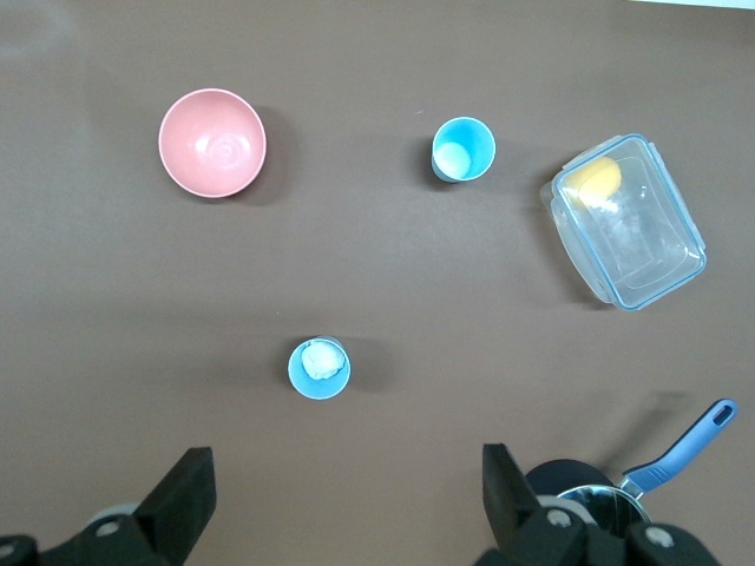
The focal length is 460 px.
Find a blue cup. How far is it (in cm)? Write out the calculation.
Position in the image: (463, 142)
Endpoints: (463, 117), (463, 181)
Span in the image = 181 - 117 = 64 px
Physical span ≈ 8.7 cm
Distance = focal length * physical span / span in the image = 460 * 8.7 / 64 = 62.5 cm
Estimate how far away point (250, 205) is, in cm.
63.0
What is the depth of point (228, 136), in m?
0.614
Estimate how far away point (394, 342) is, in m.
0.650
